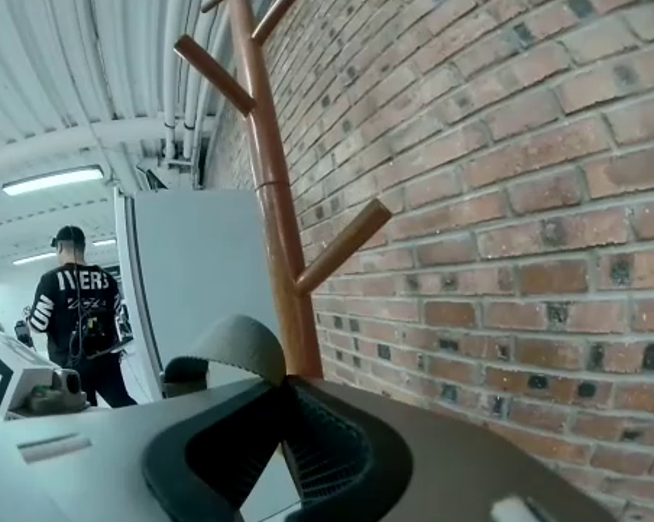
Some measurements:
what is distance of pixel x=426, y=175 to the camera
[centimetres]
About 39.3 centimetres.
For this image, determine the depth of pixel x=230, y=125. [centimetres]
About 130.5 centimetres from the camera.
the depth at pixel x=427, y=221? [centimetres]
I'd estimate 40.9 centimetres.
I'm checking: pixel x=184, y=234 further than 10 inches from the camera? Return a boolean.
true
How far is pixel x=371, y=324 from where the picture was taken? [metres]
Depth: 0.566 metres.
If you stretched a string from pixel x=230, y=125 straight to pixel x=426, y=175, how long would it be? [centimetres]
Roughly 147.3 centimetres in a straight line.
